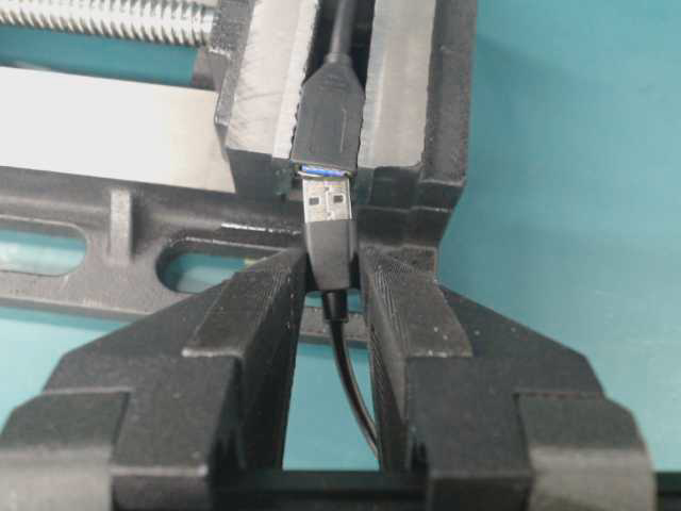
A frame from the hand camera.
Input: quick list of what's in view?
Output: Gripper fingers, USB plug, USB socket, cables, vise, teal surface
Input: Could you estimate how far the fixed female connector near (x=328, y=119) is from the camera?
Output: 208 mm.
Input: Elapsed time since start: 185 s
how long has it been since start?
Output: It has been 185 seconds since start.
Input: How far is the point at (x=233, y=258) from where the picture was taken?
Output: 260 mm.
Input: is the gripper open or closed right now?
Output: Closed on a plug
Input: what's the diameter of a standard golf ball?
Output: A standard golf ball is about 43 mm in diameter.
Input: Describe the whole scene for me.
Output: Two black gripper fingers reach up from the bottom of the view and hold a USB plug with a thin black cable. In front of it, a metal vise clamps a black USB socket with a blue insert, and the plug's metal tip is lined up at its opening. The surface underneath is teal.
